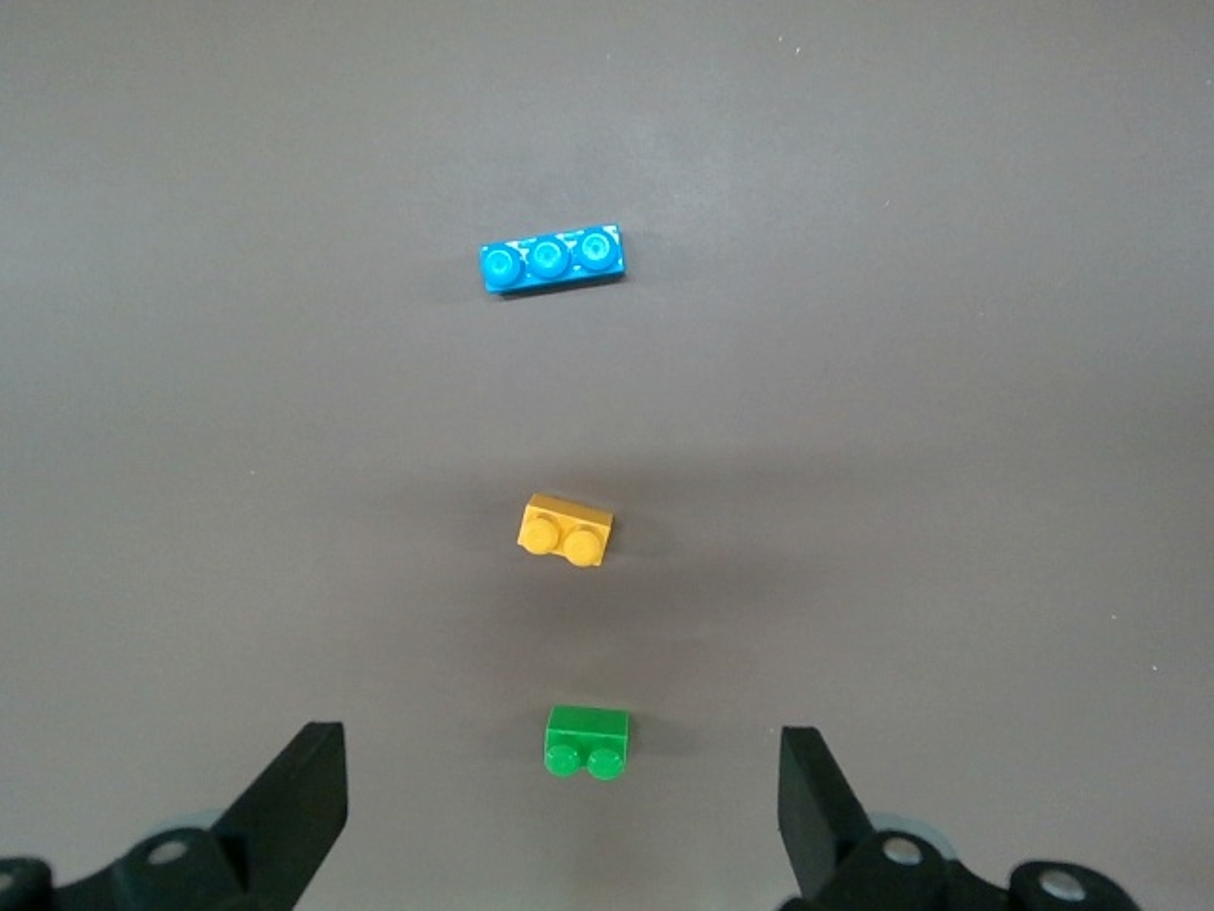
Does the blue brick at 588,255 measure less than 20 mm from side to side? Yes or no? no
Can you estimate how long the small orange-yellow two-stud plastic block is, in millimeters? 61 mm
I'm curious how wide the green brick at 583,739 is. (in millimeters) 44 mm
Grasp planning: width of the small orange-yellow two-stud plastic block, in millimeters? 39 mm
How do the blue brick at 588,255 and the green brick at 583,739 compare, which is closer to the camera? the blue brick
So how far is the green brick at 583,739 from the small orange-yellow two-stud plastic block at 566,530, in millimeters? 168 mm
Is the green brick at 583,739 bigger than the blue brick at 588,255, or the other way around? the blue brick
